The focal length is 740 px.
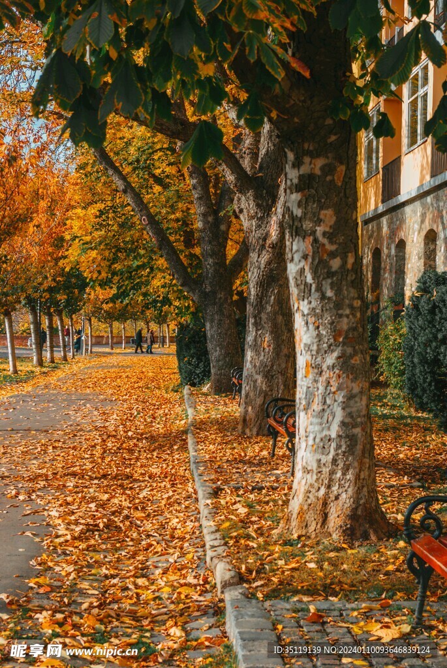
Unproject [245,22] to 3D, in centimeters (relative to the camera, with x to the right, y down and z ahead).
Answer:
(10, -142, 337)

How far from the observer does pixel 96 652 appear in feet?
14.0

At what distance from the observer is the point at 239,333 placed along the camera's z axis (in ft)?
62.0

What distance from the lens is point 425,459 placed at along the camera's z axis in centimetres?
927

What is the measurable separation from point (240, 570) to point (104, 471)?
4.63 meters

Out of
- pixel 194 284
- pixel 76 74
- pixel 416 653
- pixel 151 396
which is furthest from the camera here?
pixel 151 396

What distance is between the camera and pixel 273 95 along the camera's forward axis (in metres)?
5.28

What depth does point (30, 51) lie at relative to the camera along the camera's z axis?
1351 centimetres

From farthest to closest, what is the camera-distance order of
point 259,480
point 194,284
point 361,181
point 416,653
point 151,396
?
1. point 361,181
2. point 151,396
3. point 194,284
4. point 259,480
5. point 416,653

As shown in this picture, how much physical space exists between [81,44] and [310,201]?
288 cm

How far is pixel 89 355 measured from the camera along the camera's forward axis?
4741cm

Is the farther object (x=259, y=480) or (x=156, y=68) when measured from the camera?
(x=259, y=480)

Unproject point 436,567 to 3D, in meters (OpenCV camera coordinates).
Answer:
(1.15, 1.26, 4.00)

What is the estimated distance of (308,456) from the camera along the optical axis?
5.85 meters

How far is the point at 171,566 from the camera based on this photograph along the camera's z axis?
5.86 metres

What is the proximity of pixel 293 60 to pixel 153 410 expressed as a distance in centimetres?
1256

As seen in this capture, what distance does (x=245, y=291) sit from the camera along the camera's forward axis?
2148 cm

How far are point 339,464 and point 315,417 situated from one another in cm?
40

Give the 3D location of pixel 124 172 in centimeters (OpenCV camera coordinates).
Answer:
(-261, -425, 1947)

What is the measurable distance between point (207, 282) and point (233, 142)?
3023 mm

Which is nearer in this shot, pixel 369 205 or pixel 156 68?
pixel 156 68

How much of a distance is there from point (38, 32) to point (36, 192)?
8020 mm

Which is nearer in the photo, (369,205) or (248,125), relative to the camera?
(248,125)
